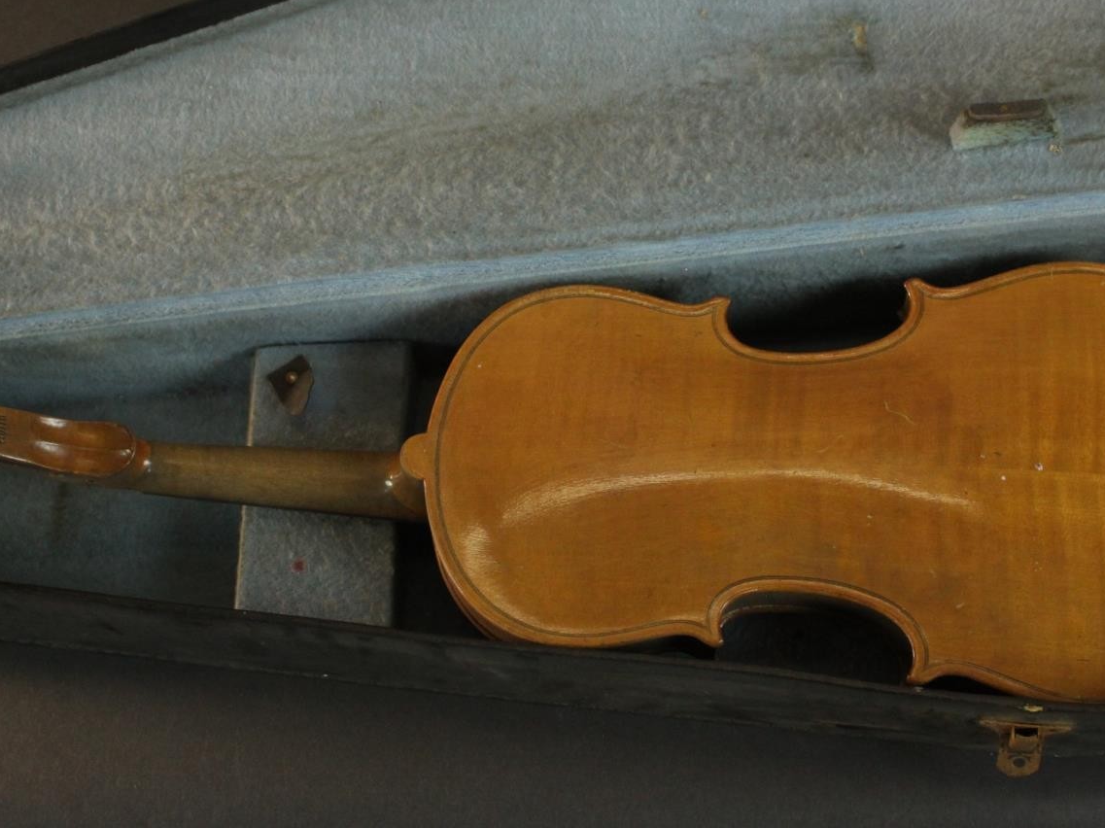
the metal case latch real width - 2.4 cm.
camera-to-metal case latch distance - 80.5 cm.
dist the metal case latch at x=1021, y=743 to the violin neck at x=154, y=463 - 38.7 cm.
the violin neck at x=154, y=463 depth (from camera) - 84.4 cm.
